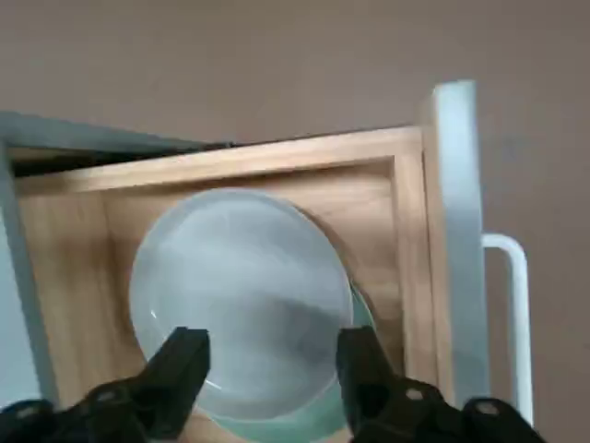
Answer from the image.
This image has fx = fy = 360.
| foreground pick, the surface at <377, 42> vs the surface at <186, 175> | the surface at <186, 175> |
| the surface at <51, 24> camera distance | 523 mm |
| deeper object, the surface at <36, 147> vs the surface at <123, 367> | the surface at <123, 367> |
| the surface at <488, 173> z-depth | 424 mm |
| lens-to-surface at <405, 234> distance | 200 mm |
